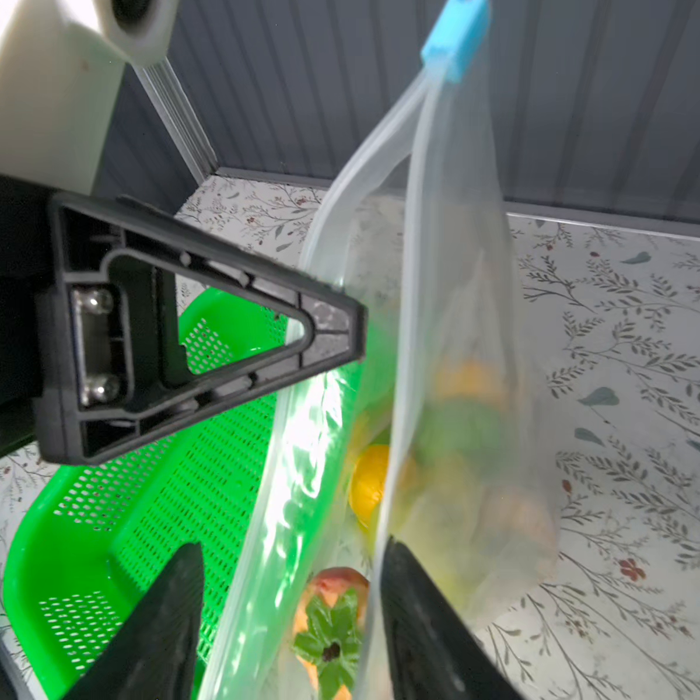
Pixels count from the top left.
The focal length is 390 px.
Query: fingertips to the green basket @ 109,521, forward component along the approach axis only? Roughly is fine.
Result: 25 cm
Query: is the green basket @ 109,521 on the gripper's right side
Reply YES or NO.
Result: NO
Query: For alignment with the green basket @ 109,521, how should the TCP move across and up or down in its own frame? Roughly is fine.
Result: 20 cm to the left, 27 cm down
